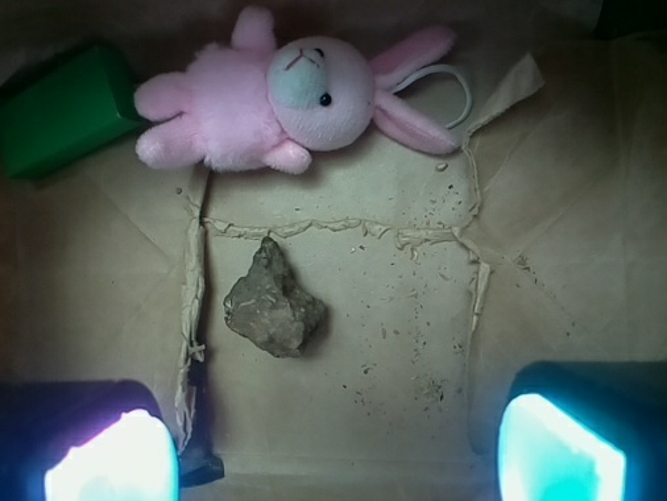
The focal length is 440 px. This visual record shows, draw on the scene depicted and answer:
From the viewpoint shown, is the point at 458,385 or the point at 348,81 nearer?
the point at 348,81

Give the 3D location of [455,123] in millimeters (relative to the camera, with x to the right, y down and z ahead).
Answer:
(45, -47, 162)

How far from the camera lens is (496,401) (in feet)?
0.536

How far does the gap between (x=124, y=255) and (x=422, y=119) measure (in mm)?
131

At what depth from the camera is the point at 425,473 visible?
168 mm

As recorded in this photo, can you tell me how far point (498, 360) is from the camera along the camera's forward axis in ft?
0.532

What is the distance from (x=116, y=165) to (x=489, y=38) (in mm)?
155

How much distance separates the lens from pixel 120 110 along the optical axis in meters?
0.156

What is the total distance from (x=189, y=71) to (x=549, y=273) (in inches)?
5.72

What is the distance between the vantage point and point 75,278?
0.594 feet

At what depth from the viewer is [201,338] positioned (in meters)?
0.177

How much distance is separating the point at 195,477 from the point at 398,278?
117mm

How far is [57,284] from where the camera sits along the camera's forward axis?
0.182 meters

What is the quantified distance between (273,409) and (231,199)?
0.087m

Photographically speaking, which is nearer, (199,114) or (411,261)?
(199,114)

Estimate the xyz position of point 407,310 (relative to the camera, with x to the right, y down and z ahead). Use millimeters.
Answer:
(29, 23, 170)

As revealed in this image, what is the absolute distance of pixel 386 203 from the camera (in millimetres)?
169

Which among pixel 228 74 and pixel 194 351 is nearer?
pixel 228 74

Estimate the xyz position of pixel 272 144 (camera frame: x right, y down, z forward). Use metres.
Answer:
(-0.021, -0.036, 0.148)

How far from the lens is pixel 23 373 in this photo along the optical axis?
0.608 feet

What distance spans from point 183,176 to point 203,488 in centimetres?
12.9
